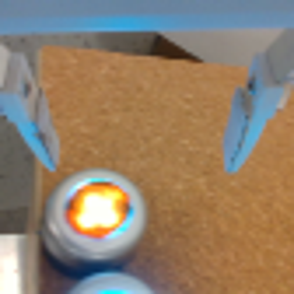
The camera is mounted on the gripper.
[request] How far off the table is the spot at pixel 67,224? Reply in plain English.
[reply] Measured up from the table, the spot at pixel 67,224 is at 3.8 centimetres.
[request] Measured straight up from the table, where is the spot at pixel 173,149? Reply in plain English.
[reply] The spot at pixel 173,149 is 0.0 centimetres above the table.
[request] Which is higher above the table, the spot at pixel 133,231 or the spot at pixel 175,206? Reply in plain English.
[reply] Of the spot at pixel 133,231 and the spot at pixel 175,206, the spot at pixel 133,231 is higher.
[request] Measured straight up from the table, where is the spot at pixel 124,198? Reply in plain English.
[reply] Relative to the table, the height of the spot at pixel 124,198 is 4.2 centimetres.
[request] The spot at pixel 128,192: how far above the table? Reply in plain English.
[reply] Relative to the table, the height of the spot at pixel 128,192 is 3.7 centimetres.
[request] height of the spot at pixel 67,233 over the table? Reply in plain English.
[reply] Measured up from the table, the spot at pixel 67,233 is at 3.7 centimetres.
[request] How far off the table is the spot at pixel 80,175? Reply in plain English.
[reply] Relative to the table, the height of the spot at pixel 80,175 is 3.6 centimetres.
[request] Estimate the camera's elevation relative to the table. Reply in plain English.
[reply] The lens's height over the table is 25.4 centimetres.
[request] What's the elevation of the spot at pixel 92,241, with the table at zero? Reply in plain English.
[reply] The spot at pixel 92,241 is 3.8 centimetres above the table.
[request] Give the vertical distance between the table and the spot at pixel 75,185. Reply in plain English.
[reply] Relative to the table, the height of the spot at pixel 75,185 is 3.8 centimetres.
